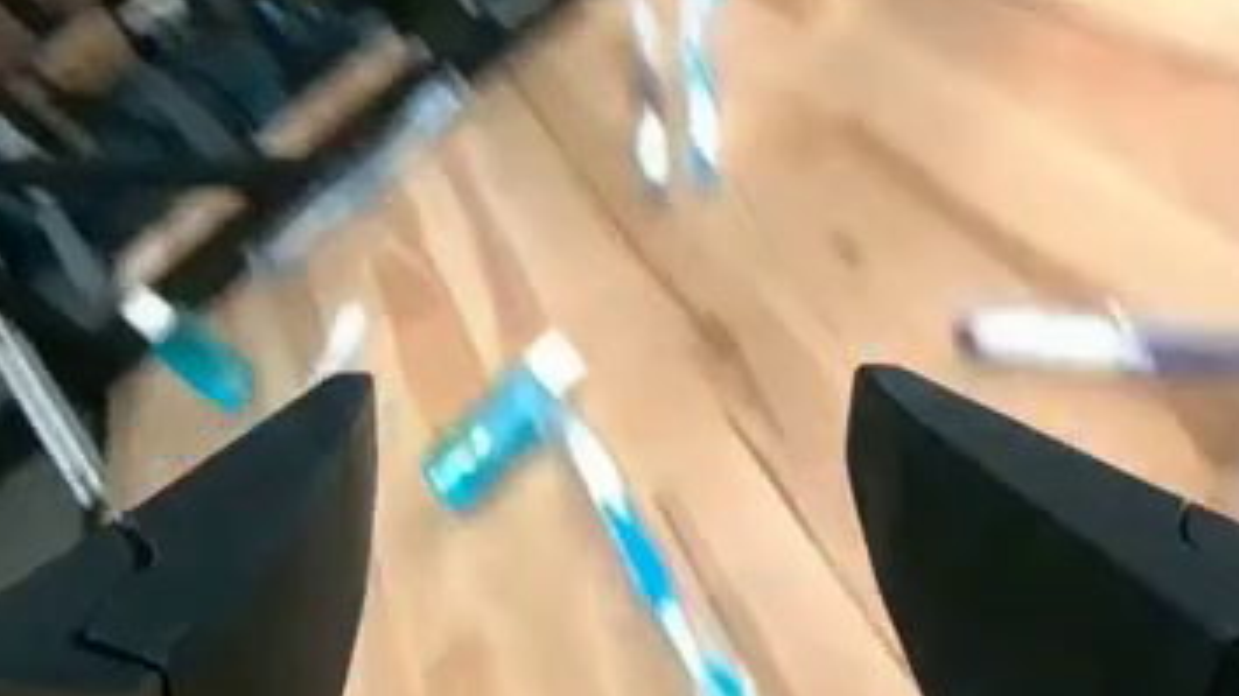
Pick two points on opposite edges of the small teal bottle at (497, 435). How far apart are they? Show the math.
True size ≈ 9.3 cm
Edge pixels: (437, 496), (578, 355)
Size in the image = √((578 - 437)² + (496 - 355)²) = 199 px
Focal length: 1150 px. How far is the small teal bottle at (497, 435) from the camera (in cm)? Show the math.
Distance from the camera = focal length × true size / size in the image = 1150 × 9.3 / 199 = 53.7 cm
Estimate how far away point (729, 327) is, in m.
0.498
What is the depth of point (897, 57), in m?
0.549
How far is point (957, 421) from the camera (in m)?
0.094
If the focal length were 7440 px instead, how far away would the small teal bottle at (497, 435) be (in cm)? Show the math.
Distance from the camera = focal length × true size / size in the image = 7440 × 9.3 / 199 = 347.7 cm
